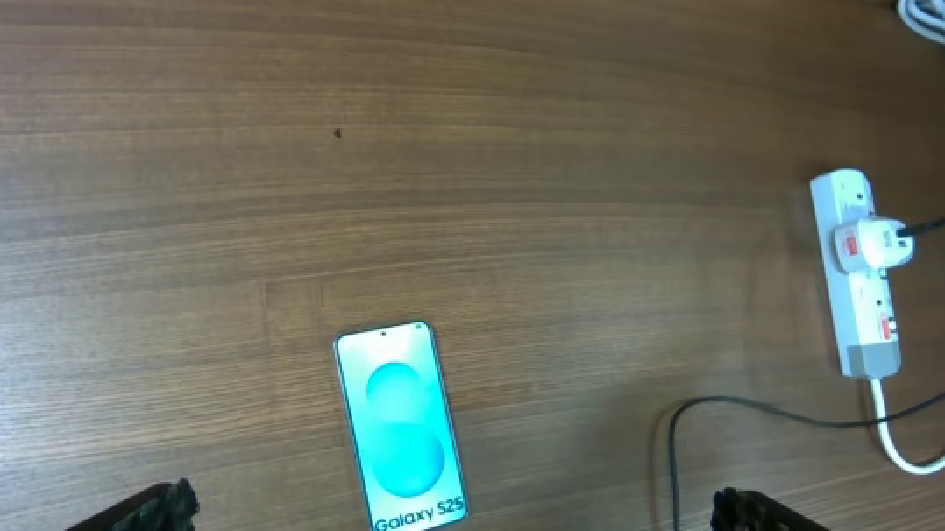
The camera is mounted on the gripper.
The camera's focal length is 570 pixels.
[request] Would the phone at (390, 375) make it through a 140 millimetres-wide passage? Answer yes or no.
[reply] yes
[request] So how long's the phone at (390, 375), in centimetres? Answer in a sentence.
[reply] The overall length of the phone at (390, 375) works out to 14.2 centimetres.
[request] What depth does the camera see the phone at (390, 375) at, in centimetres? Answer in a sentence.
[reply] The z-distance from the camera to the phone at (390, 375) is 40.0 centimetres.
